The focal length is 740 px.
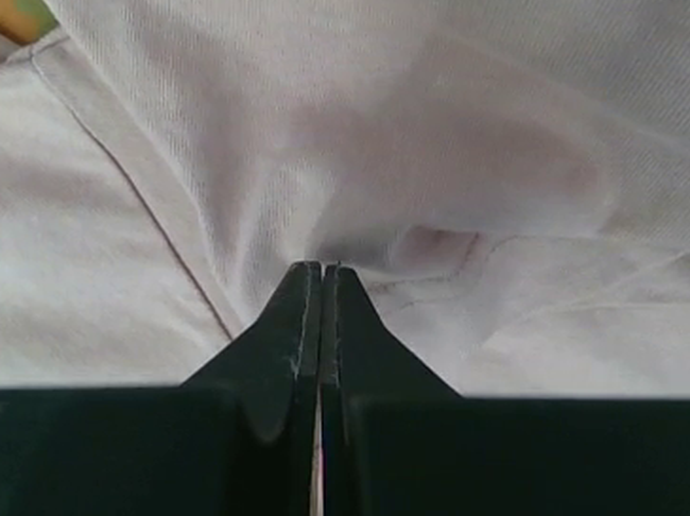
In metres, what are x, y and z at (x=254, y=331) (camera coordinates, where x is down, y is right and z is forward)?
(0.010, -0.013, 0.105)

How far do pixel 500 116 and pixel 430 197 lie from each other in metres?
0.02

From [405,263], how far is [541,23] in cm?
5.9

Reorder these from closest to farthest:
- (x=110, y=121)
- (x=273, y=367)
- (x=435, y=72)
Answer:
(x=273, y=367) < (x=435, y=72) < (x=110, y=121)

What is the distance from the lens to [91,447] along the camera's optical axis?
3.5 centimetres

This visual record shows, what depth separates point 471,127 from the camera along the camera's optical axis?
0.14 metres

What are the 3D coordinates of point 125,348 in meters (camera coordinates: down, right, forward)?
(0.024, -0.059, 0.201)

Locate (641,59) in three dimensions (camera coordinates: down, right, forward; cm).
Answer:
(-3.4, 5.1, 12.4)

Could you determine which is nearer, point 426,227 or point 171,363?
point 426,227

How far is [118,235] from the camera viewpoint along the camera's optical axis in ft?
0.58

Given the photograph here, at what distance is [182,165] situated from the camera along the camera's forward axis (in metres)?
0.16

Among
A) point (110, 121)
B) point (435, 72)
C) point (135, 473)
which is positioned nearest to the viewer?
point (135, 473)

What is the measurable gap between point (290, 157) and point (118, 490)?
0.396ft

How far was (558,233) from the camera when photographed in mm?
150

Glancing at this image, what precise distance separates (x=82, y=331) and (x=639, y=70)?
0.499ft

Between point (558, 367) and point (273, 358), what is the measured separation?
0.333 ft

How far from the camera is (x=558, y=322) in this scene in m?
0.17

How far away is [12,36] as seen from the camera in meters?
0.16

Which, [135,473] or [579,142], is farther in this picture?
[579,142]

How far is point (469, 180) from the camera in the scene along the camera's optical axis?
14.8 cm

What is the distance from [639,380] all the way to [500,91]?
8.2 centimetres

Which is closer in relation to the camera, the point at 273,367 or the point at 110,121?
the point at 273,367

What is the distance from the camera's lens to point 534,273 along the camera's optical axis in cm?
16.1
